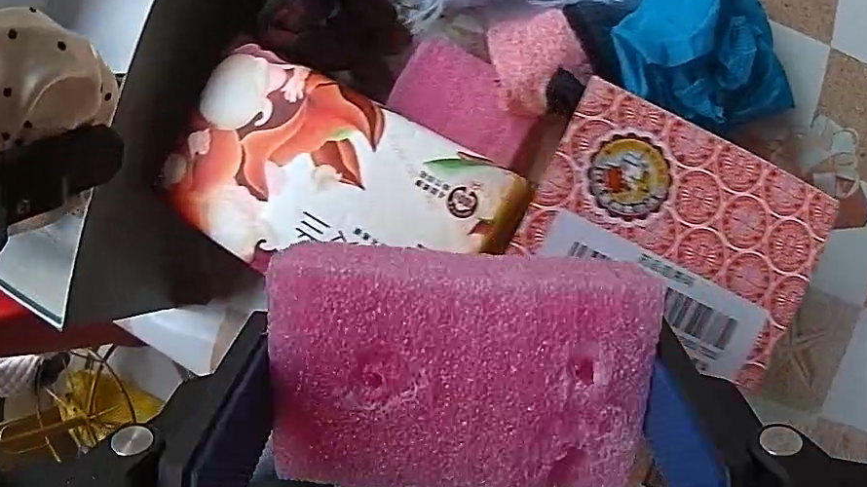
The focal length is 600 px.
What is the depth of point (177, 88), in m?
0.27
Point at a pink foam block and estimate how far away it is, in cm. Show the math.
Position in the image: (447, 90)
Opposite edges: (404, 68), (531, 133)
Apparent size = sqrt((531 - 404)**2 + (133 - 68)**2) = 143 px
Actual size ~ 7.0 cm
Depth = focal length * actual size / apparent size = 600 * 7.0 / 143 = 29.4 cm
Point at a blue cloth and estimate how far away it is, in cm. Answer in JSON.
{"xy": [696, 50], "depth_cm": 22.6}
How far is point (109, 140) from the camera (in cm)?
15.1
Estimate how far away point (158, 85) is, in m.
0.26
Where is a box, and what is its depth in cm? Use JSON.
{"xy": [642, 186], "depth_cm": 14.5}
